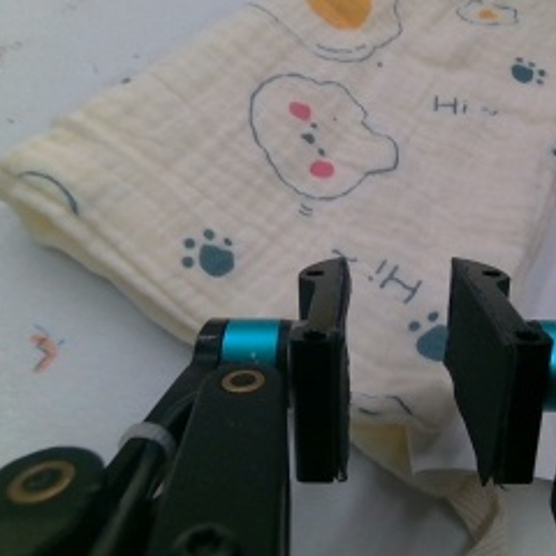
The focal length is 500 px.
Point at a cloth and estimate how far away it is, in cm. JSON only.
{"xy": [357, 130], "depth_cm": 18.2}
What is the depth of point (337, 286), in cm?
8.9
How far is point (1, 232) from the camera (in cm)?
14.7
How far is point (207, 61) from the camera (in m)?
0.17
